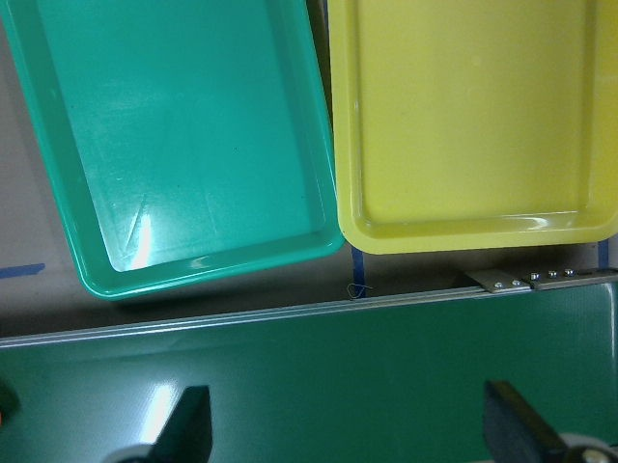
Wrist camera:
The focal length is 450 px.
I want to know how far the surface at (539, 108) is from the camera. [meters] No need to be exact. That's 0.41 m.
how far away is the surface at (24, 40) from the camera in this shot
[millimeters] I'd say 376 mm.
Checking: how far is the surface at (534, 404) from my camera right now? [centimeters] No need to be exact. Close to 38 cm.
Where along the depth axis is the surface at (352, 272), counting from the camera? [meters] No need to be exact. 0.43 m.
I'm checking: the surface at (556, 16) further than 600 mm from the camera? no
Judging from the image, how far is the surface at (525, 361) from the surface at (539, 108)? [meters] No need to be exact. Roughly 0.22 m.
